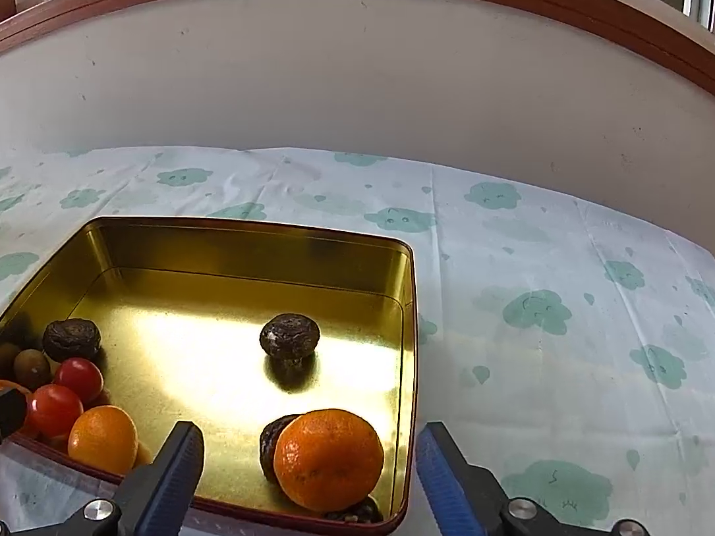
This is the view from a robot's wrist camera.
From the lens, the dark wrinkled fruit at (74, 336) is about 21.8 cm away.
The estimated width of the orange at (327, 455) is 4.1 cm.
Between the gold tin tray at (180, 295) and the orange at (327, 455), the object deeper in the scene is the gold tin tray.
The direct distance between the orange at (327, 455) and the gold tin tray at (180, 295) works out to 18.5 cm.
